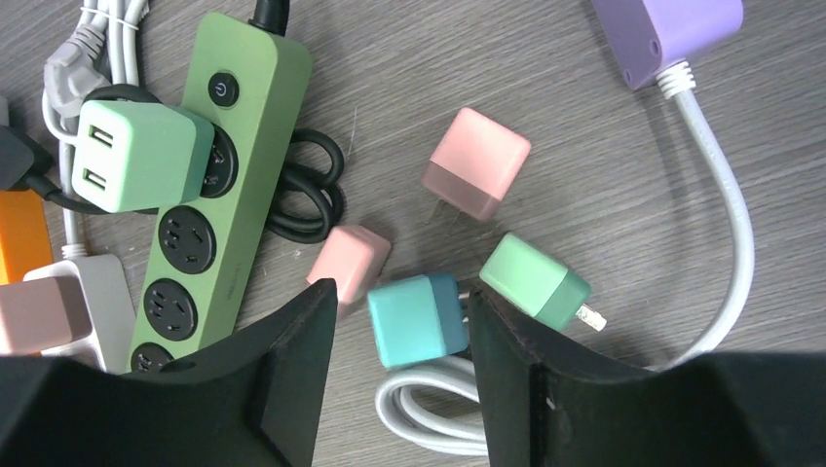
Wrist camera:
### To find the orange power strip in a copy of this photo flipped top-to-bottom, should you look on the right or left?
left

### Is the claim 'the orange power strip is not on the left side of the photo' correct?
no

### Which side of the photo, bottom or top, should a crop start from so that the pink plug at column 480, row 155 disappears before the orange power strip?
top

